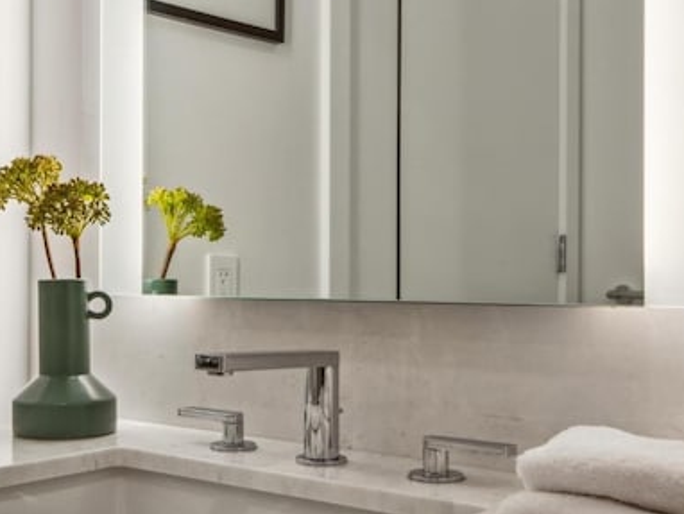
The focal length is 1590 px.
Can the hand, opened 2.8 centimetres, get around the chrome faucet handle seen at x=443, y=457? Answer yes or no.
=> No
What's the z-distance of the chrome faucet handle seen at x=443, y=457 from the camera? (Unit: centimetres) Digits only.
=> 174.1
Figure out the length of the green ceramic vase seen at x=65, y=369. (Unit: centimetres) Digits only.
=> 19.9
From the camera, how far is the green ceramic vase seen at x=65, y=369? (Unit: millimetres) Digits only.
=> 2003
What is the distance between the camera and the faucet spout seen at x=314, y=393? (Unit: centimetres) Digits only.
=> 182.8
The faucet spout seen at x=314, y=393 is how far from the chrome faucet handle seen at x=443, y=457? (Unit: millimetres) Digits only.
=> 175
